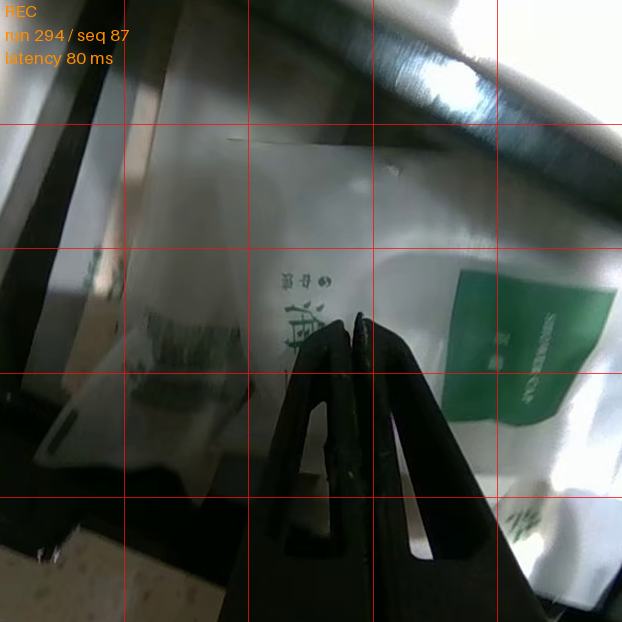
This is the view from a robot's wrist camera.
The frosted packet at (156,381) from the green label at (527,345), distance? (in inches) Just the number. 2.9
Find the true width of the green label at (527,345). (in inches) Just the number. 1.1
